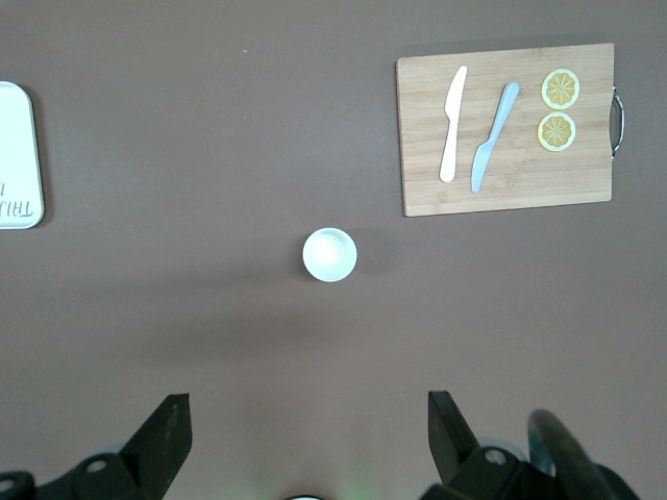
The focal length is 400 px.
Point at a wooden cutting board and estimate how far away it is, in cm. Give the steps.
Pixel: (526, 176)
Edge pixels: (400, 137), (609, 122)
Size in the image = √((609 - 400)² + (137 - 122)²) = 210 px
Physical size ≈ 32.9 cm
Depth = focal length · physical size / size in the image = 400 · 32.9 / 210 = 62.7 cm
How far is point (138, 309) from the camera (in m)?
0.659
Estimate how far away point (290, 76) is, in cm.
61.6
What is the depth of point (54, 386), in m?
0.673
